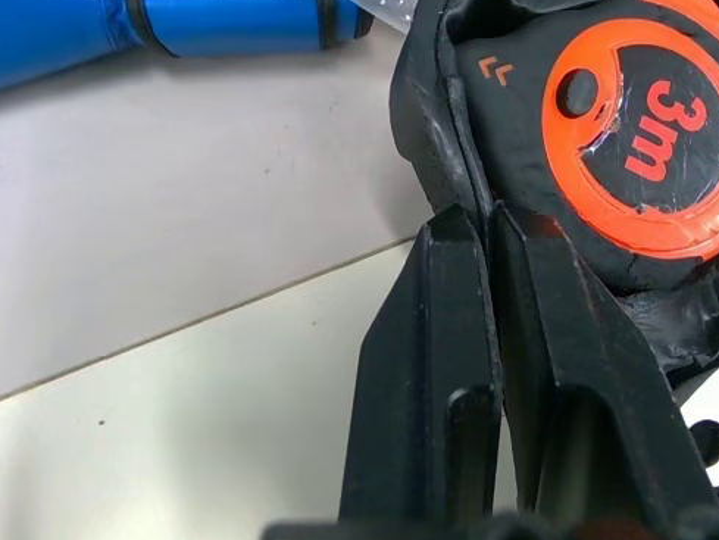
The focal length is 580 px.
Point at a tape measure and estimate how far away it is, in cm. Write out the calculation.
Position in the image: (622, 125)
Edges: (584, 10), (676, 284)
Size in pixels = sqrt((676 - 584)^2 + (284 - 10)^2) = 289 px
Physical size: about 5.3 cm
Depth = focal length * physical size / size in pixels = 580 * 5.3 / 289 = 10.6 cm
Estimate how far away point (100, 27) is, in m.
0.18
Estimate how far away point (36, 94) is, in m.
0.20
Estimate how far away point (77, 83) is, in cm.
20.9
